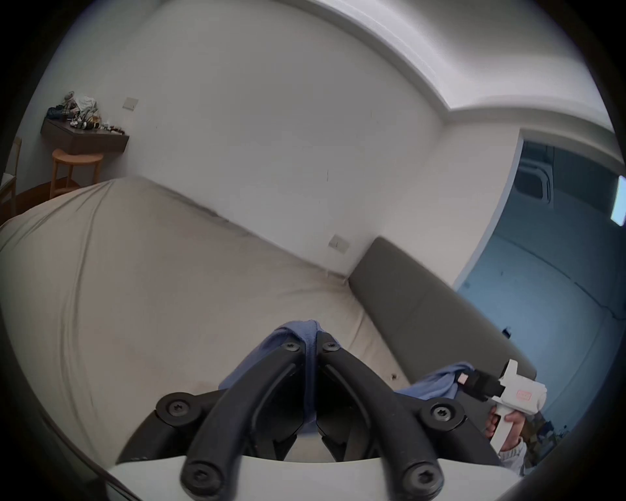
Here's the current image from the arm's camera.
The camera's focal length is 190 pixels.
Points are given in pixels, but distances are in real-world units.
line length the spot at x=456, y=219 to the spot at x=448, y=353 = 82.1 centimeters
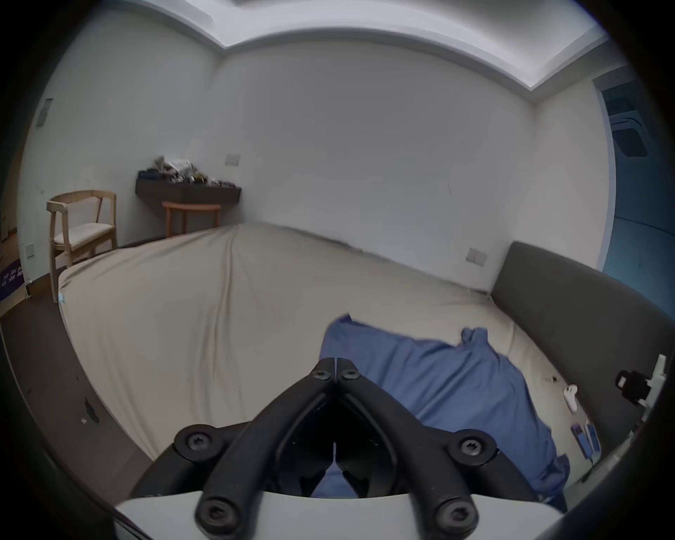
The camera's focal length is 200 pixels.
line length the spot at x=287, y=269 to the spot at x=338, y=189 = 84.8 centimeters
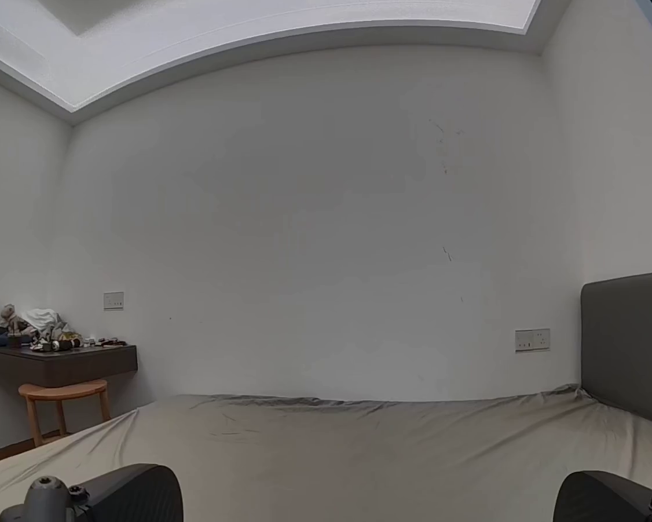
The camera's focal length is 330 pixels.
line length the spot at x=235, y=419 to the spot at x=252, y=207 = 96.8 centimeters
